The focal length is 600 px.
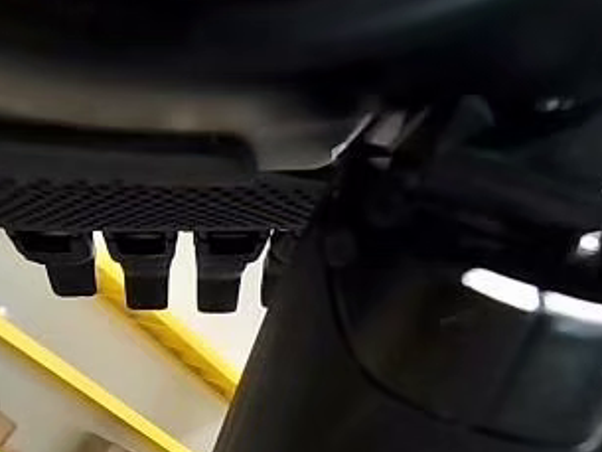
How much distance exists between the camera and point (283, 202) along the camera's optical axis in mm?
73

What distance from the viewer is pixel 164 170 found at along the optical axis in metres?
0.06

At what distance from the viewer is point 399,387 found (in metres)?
0.06

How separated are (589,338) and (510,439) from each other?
1.2 cm

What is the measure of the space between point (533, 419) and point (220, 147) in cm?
4.1

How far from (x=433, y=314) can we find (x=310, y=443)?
0.02m

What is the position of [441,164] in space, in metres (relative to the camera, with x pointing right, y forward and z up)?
(0.012, 0.059, 0.005)

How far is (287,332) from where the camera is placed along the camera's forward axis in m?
0.07

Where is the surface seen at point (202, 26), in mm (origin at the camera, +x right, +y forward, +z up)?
(-8, 52, 16)

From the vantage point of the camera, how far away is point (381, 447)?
0.06 metres

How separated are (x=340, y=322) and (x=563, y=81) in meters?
0.03

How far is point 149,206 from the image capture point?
0.248 feet

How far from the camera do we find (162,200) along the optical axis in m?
0.07

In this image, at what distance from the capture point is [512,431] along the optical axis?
0.06 meters

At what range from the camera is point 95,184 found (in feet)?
0.23

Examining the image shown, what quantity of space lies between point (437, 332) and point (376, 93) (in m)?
0.02

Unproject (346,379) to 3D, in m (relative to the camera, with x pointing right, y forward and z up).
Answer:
(0.005, 0.062, -0.016)

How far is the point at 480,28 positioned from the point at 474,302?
2.3cm
